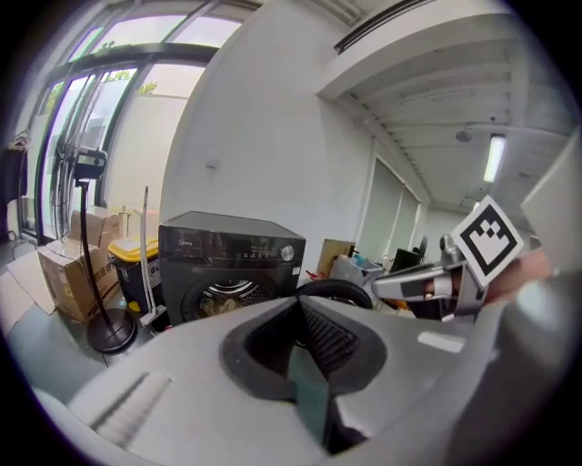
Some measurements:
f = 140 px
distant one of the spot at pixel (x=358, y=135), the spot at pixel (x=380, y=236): The spot at pixel (x=380, y=236).
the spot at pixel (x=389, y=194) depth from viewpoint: 2.5m.
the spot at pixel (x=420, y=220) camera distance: 3.8m.
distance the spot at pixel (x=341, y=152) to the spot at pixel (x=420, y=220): 4.5m.
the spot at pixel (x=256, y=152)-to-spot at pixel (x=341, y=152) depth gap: 0.4m.
